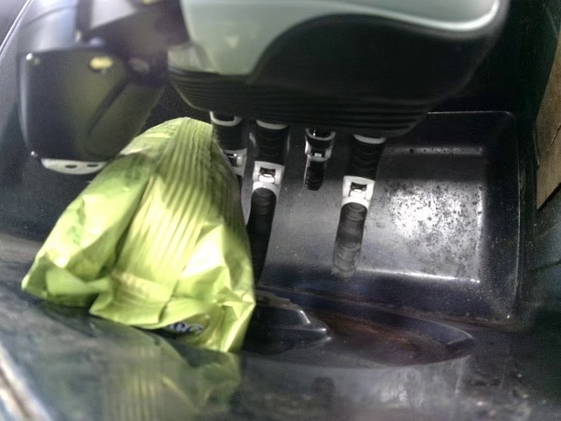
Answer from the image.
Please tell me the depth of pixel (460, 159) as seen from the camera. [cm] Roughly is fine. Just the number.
30
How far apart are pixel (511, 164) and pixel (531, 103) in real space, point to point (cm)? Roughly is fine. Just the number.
7
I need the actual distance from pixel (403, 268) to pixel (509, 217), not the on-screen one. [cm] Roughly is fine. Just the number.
11
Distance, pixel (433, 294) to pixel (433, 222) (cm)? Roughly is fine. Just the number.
7
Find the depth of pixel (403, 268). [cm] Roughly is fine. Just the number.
30
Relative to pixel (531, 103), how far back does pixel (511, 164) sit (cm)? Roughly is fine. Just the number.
6
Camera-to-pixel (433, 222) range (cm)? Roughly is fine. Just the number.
30
